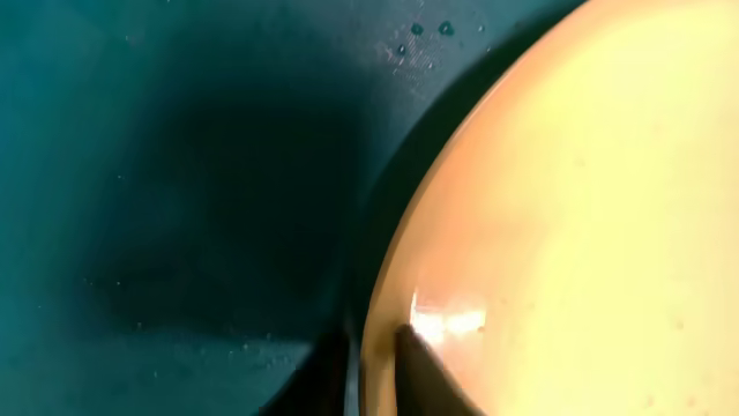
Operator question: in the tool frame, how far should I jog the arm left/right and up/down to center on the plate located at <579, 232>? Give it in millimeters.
Right 57mm and up 22mm
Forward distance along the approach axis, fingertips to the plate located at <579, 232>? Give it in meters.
0.017m
